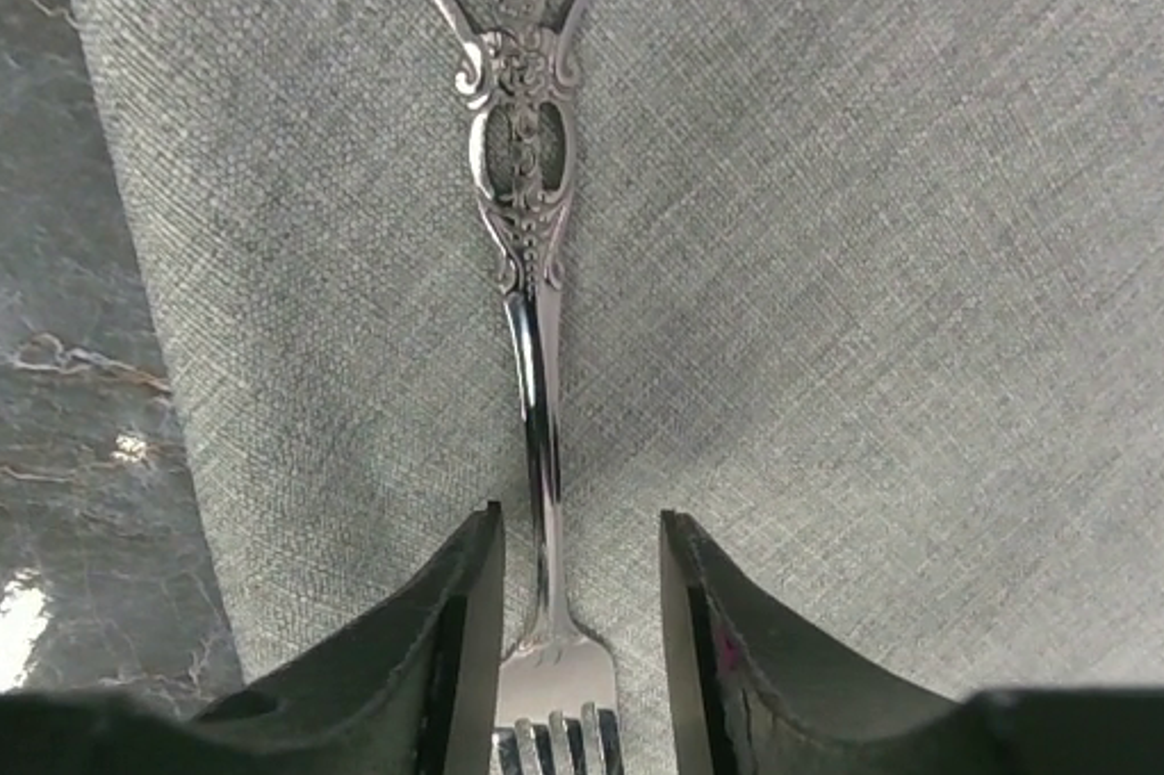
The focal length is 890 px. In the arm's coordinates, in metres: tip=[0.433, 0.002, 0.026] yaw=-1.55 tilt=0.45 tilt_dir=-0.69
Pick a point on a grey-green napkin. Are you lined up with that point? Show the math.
Grey-green napkin: at (962, 201)
Going straight down, the gripper lands at: (566, 503)
Error right in the image ≈ 0.072 m
Error up in the image ≈ 0.047 m
Image right, in the arm's axes = (cos(yaw), sin(yaw)) = (cos(-1.55), sin(-1.55)) = (0.021, -1.000)
Image up, in the arm's axes = (-sin(yaw), cos(yaw)) = (1.000, 0.021)
Move = error right × image right + error up × image up = 0.072 × (0.021, -1.000) + 0.047 × (1.000, 0.021) = (0.049, -0.071) m
Goal = tip + move = (0.433, 0.002) + (0.049, -0.071) = (0.482, -0.069) m
Length of the move = √(0.049² + (-0.071)²) = 0.086 m
Lined up (within 0.02 m)? 0.086 ≥ 0.02, so no
